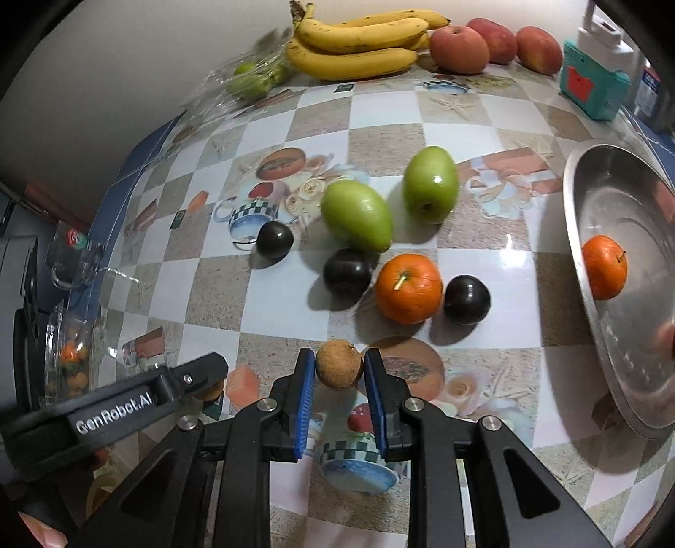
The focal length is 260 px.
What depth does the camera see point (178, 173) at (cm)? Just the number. 27.8
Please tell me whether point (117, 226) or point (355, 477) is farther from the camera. point (117, 226)
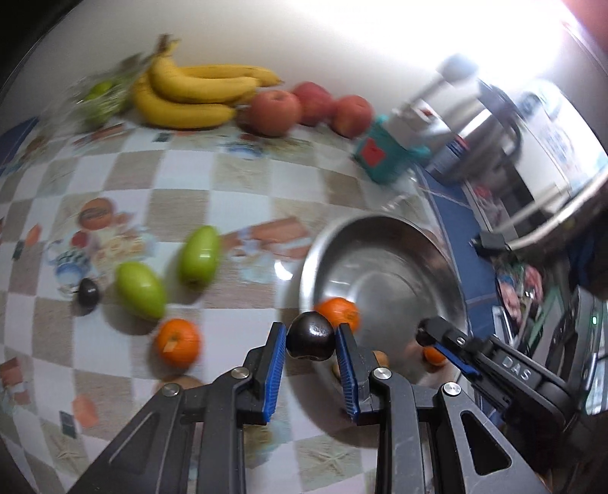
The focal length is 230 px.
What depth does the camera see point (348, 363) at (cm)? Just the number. 8.8
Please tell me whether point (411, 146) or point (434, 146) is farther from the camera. point (434, 146)
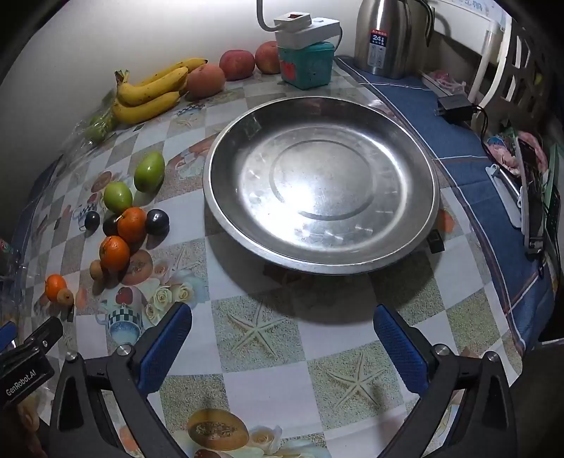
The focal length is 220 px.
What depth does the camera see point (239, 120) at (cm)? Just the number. 21.8
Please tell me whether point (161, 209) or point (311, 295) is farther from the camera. point (161, 209)
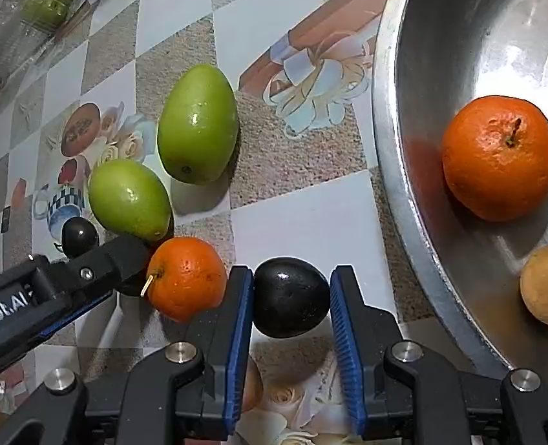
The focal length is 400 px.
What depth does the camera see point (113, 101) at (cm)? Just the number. 24.6
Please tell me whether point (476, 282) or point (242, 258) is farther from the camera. point (242, 258)
